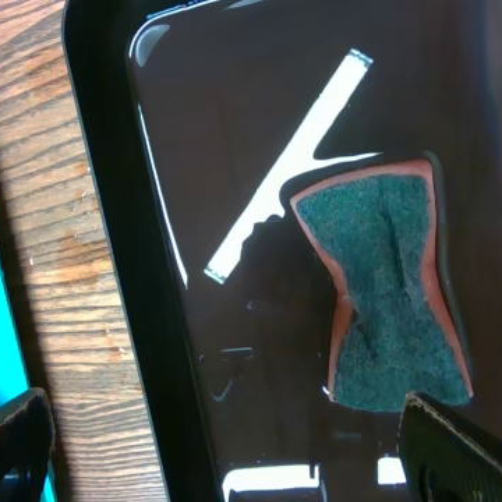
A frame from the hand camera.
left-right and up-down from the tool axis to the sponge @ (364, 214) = right by 0.050 meters, up by 0.015 meters
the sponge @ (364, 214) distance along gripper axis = 0.081 meters
